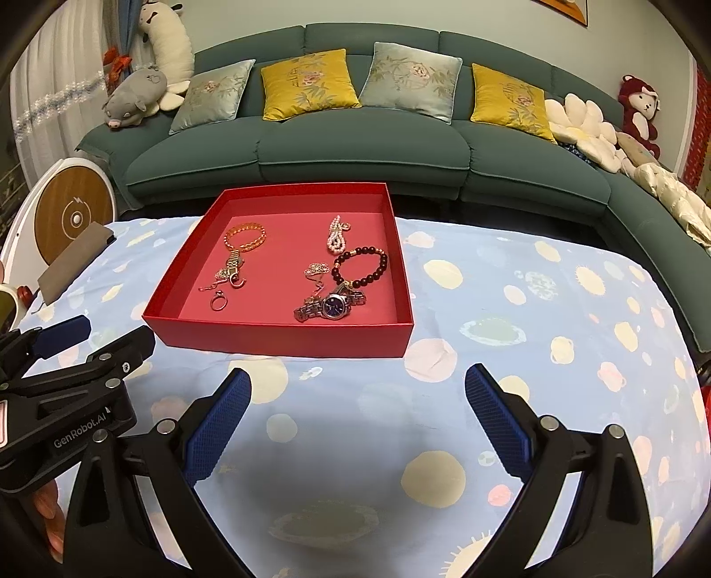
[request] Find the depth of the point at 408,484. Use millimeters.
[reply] Looks like 155 mm.
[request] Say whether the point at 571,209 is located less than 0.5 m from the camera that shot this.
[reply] no
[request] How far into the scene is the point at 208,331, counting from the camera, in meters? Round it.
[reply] I'd estimate 0.20 m.
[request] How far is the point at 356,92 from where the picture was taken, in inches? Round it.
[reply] Its depth is about 40 in.
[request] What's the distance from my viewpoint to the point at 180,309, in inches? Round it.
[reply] 10 in or so.
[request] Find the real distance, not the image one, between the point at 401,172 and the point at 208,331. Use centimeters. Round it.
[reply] It's about 77 cm.
